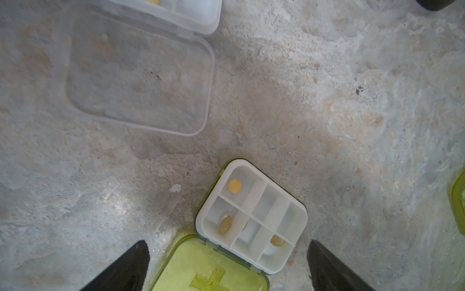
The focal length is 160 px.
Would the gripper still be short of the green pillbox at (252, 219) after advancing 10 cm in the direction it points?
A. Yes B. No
B
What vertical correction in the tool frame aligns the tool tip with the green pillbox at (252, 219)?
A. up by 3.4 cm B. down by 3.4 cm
B
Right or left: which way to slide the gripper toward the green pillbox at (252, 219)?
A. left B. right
B
